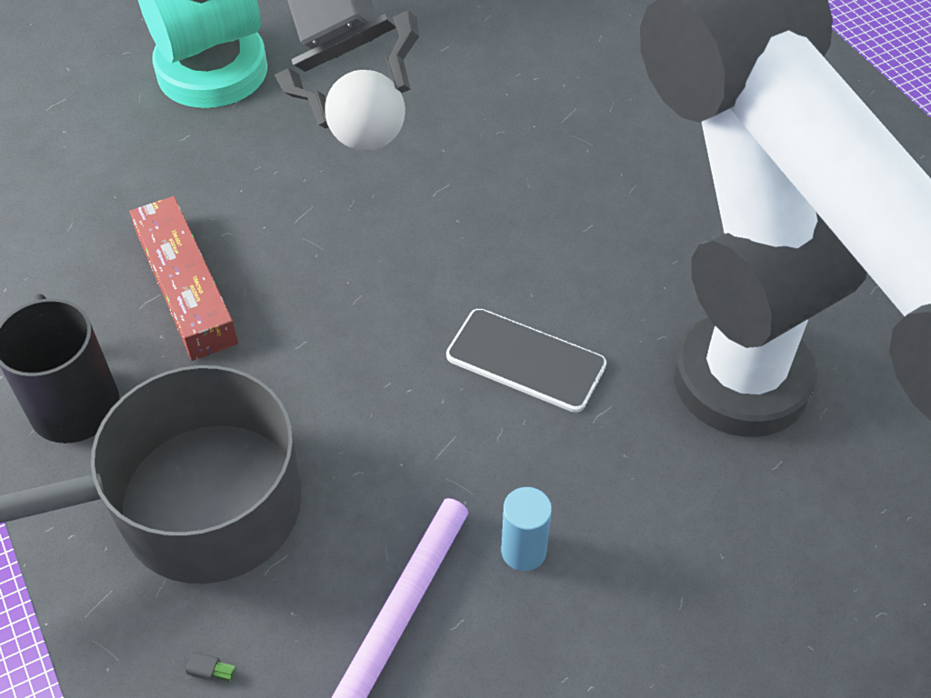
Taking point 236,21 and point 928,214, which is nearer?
point 928,214

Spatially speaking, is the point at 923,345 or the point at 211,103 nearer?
the point at 923,345

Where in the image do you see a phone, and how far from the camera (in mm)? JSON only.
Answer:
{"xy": [527, 360], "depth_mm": 1172}

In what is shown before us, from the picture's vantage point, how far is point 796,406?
111.0 centimetres

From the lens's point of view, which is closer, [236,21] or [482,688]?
[482,688]

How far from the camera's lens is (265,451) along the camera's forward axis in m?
1.115

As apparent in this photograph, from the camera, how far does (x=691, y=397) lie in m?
1.127

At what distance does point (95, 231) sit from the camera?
128.5 cm

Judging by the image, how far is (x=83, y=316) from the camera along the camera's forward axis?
108.0cm

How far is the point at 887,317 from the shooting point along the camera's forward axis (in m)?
1.215

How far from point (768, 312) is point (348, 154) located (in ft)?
1.881

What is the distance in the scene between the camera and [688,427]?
1135 mm

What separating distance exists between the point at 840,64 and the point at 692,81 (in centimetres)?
61.7

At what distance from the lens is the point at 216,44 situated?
1.363m

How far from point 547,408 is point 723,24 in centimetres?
41.7

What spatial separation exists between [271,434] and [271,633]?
0.190m

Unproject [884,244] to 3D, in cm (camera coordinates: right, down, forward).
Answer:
(30.3, -7.5, 86.0)

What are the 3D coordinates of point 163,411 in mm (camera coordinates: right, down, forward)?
(-277, 57, 1089)

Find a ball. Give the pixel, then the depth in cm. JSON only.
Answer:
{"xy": [365, 110], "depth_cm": 96.5}
